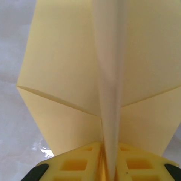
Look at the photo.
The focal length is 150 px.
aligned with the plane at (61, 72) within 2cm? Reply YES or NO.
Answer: NO.
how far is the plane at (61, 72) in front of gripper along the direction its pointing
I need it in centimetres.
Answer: 1.3
